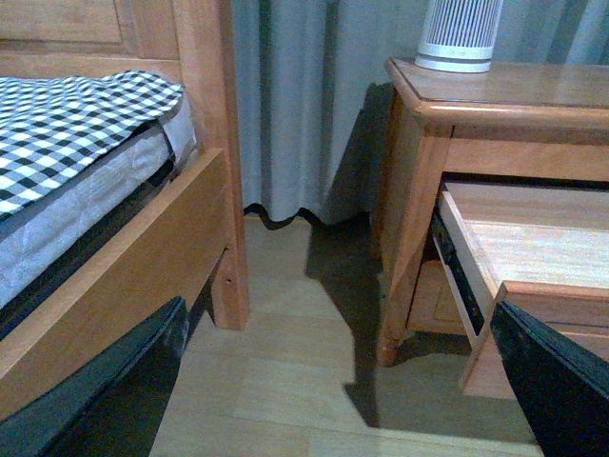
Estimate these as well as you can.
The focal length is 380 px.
Q: In the approach direction, what's the distance between the fingertips and the checked cover at (x=68, y=114)? Answer in a sentence.
A: The forward distance from the fingertips along the tool axis to the checked cover at (x=68, y=114) is 28.4cm.
Q: Could you tell me how far to the left or right the checked cover at (x=68, y=114) is from the fingers? Answer in a sentence.
A: Taken left-right from the claw, the checked cover at (x=68, y=114) is located 23.0cm left.
